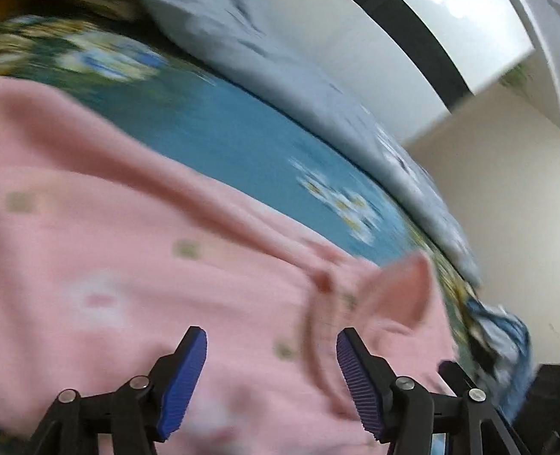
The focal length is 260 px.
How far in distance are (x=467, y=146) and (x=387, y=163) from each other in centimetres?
292.8

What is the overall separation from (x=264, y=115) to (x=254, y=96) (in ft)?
0.211

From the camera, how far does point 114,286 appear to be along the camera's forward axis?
0.382ft

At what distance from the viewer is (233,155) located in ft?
1.052

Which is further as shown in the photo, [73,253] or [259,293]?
[259,293]

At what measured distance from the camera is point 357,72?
1.530 m

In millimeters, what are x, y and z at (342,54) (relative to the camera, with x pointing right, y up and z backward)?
(421, 1167, -1439)

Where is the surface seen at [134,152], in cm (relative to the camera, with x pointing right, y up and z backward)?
(-9.2, 5.1, -14.7)

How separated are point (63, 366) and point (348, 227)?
0.404 metres

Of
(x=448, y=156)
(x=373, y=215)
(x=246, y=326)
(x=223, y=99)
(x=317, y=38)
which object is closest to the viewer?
(x=246, y=326)

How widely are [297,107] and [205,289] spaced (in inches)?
18.37

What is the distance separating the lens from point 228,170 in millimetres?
296

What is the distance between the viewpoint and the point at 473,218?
7.200 feet

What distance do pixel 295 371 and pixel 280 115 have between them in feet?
1.558

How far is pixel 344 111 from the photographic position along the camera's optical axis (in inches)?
25.27

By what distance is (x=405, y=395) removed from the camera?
61 millimetres

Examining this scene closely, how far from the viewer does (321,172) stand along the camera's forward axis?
470 millimetres

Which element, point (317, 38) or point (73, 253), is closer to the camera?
point (73, 253)

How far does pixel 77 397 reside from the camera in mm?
52

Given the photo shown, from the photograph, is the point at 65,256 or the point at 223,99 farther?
the point at 223,99

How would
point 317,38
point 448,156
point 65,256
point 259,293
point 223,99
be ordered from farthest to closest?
point 448,156
point 317,38
point 223,99
point 259,293
point 65,256

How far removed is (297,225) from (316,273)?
2.11 inches

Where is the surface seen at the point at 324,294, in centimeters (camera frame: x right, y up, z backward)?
(3.9, -5.8, -22.3)
